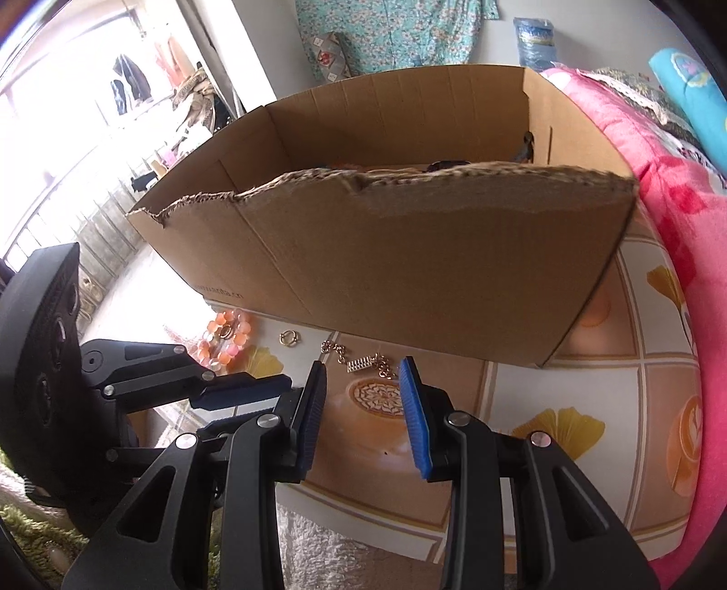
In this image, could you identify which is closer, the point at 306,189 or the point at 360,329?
the point at 306,189

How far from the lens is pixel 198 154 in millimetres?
212

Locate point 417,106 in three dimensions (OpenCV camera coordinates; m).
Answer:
(0.055, -0.190, 0.221)

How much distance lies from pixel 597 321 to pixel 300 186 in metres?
0.170

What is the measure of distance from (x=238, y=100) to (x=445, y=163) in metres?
1.842

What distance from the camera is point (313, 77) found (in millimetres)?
1514

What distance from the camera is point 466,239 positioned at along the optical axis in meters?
0.078

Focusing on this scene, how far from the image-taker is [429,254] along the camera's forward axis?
0.293ft

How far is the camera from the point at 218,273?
171 mm

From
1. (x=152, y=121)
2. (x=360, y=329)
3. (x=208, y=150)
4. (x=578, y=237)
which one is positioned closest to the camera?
(x=578, y=237)

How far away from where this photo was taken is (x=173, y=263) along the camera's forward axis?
19.7 cm

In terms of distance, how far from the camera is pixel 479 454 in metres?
0.061

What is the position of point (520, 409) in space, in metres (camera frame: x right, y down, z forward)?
(0.080, 0.054, 0.117)

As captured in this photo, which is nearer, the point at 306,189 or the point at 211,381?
the point at 306,189

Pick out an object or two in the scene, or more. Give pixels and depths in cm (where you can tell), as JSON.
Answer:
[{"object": "box", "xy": [409, 272], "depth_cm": 10.1}, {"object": "chain", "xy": [363, 363]}]

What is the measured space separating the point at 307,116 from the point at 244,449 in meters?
0.328

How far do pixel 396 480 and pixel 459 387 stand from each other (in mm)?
58

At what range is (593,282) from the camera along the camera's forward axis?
6.8 cm
